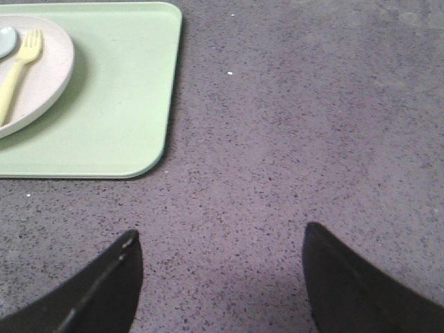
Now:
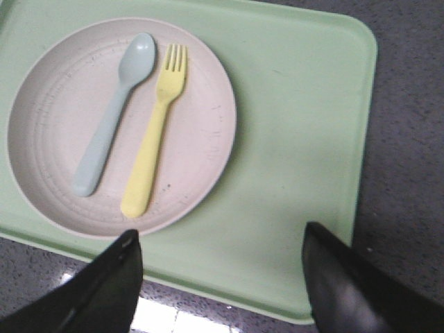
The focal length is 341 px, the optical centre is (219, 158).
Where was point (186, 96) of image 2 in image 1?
[42, 61]
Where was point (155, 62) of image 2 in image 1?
[16, 44]
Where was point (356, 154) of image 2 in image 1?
[171, 72]
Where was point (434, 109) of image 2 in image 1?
[227, 45]
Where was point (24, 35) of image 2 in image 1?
out of view
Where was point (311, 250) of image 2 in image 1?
on the gripper
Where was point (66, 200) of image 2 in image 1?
out of view
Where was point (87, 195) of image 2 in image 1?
out of view
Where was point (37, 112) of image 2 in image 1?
out of view
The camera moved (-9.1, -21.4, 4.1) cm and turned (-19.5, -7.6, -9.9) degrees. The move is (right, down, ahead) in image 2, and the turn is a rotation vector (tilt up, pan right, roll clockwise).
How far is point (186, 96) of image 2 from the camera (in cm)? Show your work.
Same point in image 1: (42, 61)
Lens distortion: small
Corrected for the turn = (42, 61) rotated by (19.5, 7.6, 9.9) degrees = (101, -104)
Disparity in y = -104 - 96 = -200 px
Pixels from centre = -104 - 158 = -262 px
Depth = (focal length * move down - pixels from centre * move ahead) / disparity = (341 * (-21.4) - (-262) * 4.1) / (-200) = (-7297.4 - (-1074.2)) / (-200) = -6223.2 / (-200) = 31.1 cm
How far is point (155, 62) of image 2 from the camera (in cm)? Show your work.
Same point in image 1: (16, 44)
Lens distortion: small
Corrected for the turn = (16, 44) rotated by (19.5, 7.6, 9.9) degrees = (74, -130)
Disparity in y = -130 - 62 = -192 px
Pixels from centre = -130 - 158 = -288 px
Depth = (focal length * move down - pixels from centre * move ahead) / disparity = (341 * (-21.4) - (-288) * 4.1) / (-192) = (-7297.4 - (-1180.8)) / (-192) = -6116.6 / (-192) = 31.9 cm
